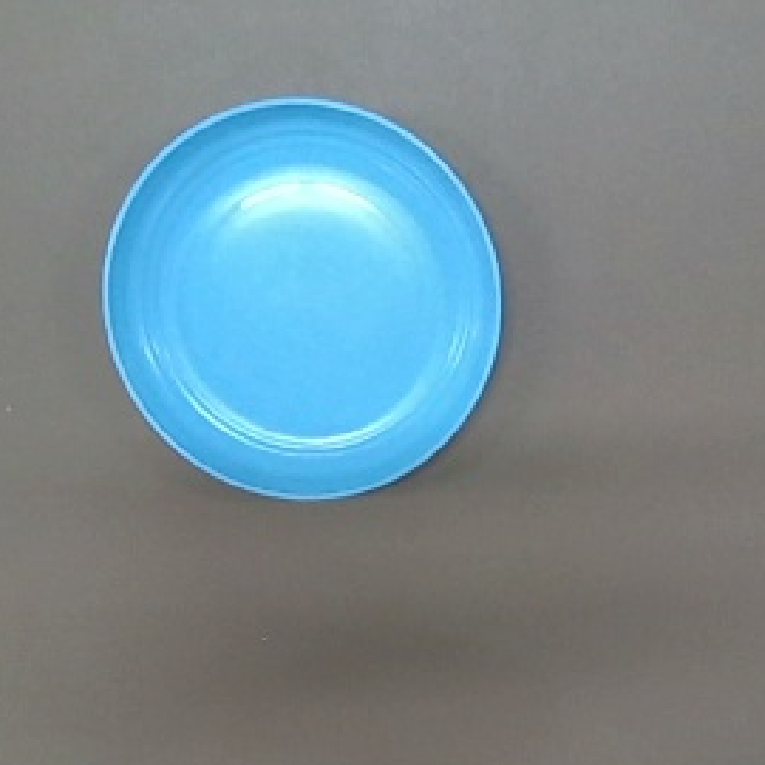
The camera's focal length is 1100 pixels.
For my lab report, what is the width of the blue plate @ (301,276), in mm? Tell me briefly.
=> The real-world width of the blue plate @ (301,276) is close to 196 mm.
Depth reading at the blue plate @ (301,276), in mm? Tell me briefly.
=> The distance from the camera to the blue plate @ (301,276) is 558 mm.
